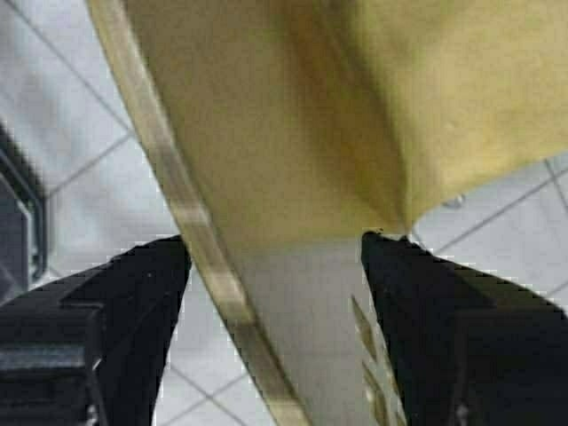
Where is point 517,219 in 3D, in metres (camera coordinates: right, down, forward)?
(0.407, -0.016, 1.013)

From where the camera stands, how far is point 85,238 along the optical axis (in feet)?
3.24

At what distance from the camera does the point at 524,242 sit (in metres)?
1.04

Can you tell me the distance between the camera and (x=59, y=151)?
904mm

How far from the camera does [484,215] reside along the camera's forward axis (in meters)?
0.99

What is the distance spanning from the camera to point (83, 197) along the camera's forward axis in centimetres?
95.0

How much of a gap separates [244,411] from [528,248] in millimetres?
595

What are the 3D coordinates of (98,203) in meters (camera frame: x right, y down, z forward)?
(-0.300, -0.041, 0.959)

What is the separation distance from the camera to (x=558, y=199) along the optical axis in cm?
101.3

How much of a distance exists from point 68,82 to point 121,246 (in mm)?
288

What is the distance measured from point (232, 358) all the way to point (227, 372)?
26 mm

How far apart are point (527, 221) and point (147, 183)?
65.1 centimetres

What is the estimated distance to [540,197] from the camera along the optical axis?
100.4 centimetres

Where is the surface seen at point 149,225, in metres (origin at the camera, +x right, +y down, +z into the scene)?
(-0.224, -0.005, 0.995)

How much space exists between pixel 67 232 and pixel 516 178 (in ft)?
2.46

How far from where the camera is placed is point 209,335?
1000 mm

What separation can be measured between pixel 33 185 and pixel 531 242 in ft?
2.78

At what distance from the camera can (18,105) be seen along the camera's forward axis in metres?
0.85
